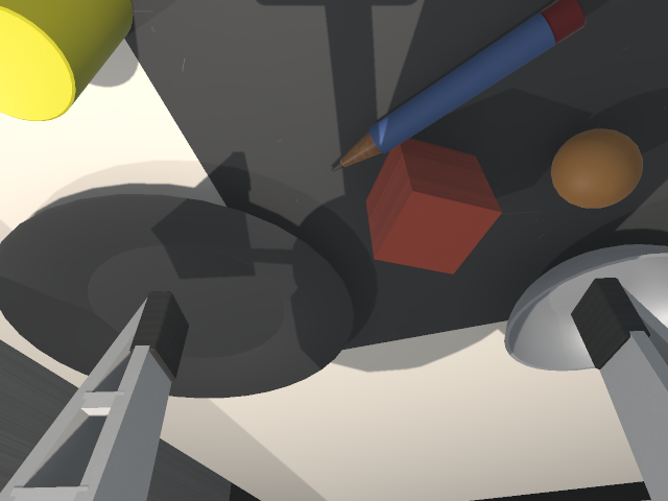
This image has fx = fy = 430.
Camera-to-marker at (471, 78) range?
about 186 mm

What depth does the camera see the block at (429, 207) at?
about 196 mm

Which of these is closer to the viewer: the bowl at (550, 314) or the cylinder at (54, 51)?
the cylinder

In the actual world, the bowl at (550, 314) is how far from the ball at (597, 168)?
about 174 mm

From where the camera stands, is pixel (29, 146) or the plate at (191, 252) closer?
pixel (29, 146)

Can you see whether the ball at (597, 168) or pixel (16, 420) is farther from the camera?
pixel (16, 420)

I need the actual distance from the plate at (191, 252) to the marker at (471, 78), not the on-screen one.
about 190 mm

